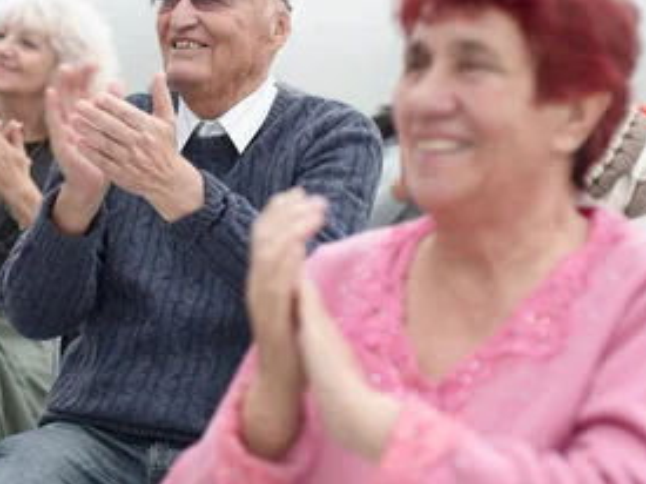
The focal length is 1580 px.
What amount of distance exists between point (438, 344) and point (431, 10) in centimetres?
26

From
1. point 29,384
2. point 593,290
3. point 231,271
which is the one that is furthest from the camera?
point 29,384

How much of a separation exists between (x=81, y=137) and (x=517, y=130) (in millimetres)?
790

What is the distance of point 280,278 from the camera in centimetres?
113

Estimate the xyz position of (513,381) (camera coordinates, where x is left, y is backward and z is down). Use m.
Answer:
(-0.14, -1.18, 0.10)

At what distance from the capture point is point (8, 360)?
2671 mm

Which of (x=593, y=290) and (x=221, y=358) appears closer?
(x=593, y=290)

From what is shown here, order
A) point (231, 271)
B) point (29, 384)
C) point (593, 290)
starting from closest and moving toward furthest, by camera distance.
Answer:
point (593, 290)
point (231, 271)
point (29, 384)

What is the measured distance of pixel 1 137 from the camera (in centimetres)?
261

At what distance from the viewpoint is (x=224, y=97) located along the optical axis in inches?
83.2

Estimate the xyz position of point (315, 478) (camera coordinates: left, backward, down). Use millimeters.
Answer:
(6, -1239, 184)

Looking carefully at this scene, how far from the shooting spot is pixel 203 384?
1947mm

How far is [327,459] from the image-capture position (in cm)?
123

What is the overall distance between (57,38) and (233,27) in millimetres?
944

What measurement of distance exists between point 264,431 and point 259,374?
46 mm

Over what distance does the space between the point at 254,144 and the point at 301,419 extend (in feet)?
2.93

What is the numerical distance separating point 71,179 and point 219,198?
195 millimetres

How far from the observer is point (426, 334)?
125 cm

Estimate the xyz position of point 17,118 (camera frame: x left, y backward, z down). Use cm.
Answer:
(57, -294, -23)

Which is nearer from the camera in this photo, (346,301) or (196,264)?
(346,301)

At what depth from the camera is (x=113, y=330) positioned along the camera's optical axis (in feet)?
6.57

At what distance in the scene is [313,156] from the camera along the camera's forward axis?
2.03 metres

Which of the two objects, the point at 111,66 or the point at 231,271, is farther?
the point at 111,66
